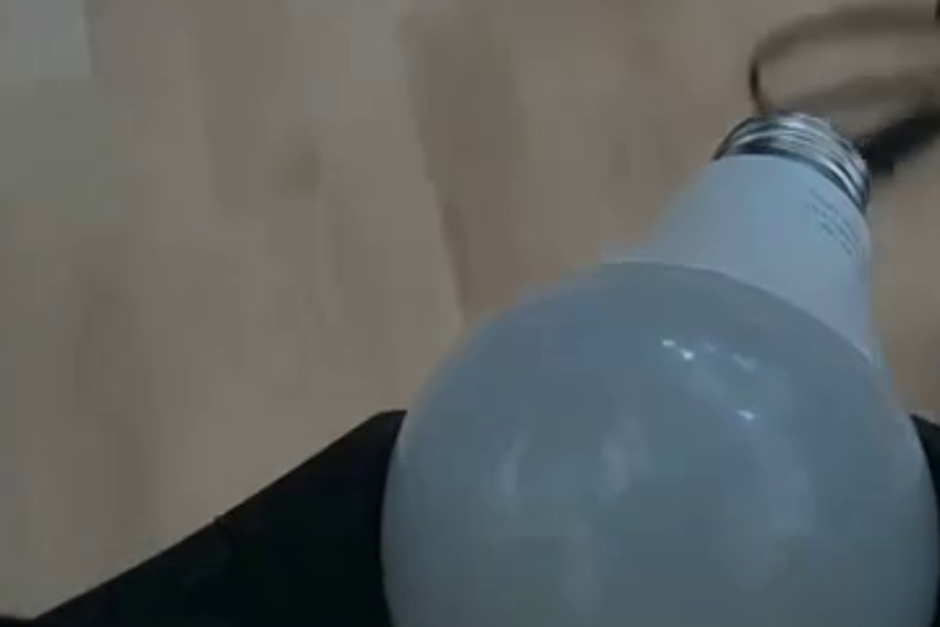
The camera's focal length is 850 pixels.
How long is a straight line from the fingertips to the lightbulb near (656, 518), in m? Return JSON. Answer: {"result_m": 0.036}
